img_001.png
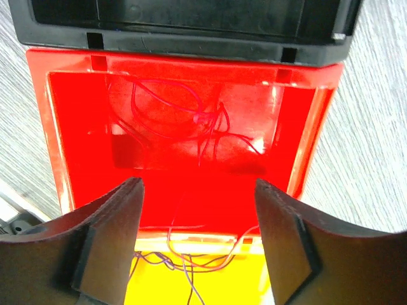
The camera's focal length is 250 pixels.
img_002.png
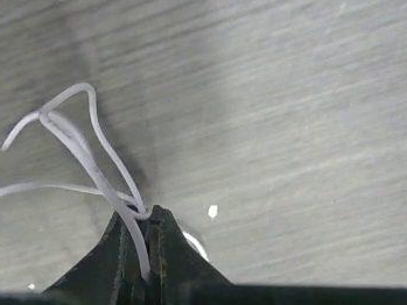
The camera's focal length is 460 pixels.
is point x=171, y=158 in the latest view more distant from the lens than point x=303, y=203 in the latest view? No.
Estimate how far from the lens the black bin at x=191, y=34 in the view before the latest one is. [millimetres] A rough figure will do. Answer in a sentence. From the look of it, the black bin at x=191, y=34 in the view before the latest one is 113 millimeters from the camera.
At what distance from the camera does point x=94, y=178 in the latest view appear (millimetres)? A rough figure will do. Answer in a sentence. Point x=94, y=178 in the latest view is at a depth of 142 millimeters.
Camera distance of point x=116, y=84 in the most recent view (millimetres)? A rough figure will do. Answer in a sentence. The picture puts point x=116, y=84 in the most recent view at a depth of 125 millimeters.
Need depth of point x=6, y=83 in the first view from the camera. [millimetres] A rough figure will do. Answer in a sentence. The camera sees point x=6, y=83 in the first view at a depth of 194 millimeters.
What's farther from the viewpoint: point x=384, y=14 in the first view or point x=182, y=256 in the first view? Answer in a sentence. Measured from the camera, the farther of point x=384, y=14 in the first view and point x=182, y=256 in the first view is point x=182, y=256 in the first view.
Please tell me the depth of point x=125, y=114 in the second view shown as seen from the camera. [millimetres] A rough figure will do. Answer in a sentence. Measured from the camera, point x=125, y=114 in the second view shown is 132 millimeters away.
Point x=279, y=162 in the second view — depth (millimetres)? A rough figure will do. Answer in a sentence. Relative to the camera, point x=279, y=162 in the second view sits at a depth of 156 millimeters.
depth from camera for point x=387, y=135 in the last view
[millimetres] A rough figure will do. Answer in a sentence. The distance between the lens and point x=387, y=135 in the last view is 157 millimeters.
